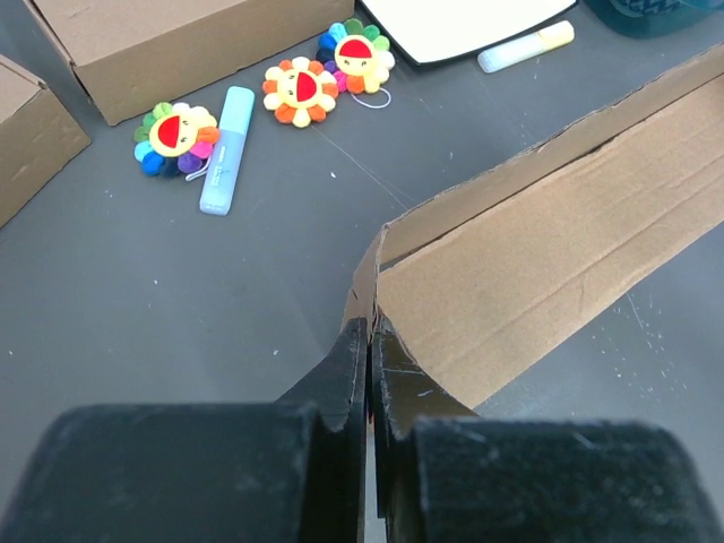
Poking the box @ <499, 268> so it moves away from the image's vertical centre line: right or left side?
left
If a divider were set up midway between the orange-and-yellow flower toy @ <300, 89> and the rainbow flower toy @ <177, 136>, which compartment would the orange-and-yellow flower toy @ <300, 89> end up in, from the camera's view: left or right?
right
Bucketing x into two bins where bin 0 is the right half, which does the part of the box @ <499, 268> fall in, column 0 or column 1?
column 0
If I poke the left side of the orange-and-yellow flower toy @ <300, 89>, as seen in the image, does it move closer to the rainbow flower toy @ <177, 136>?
no
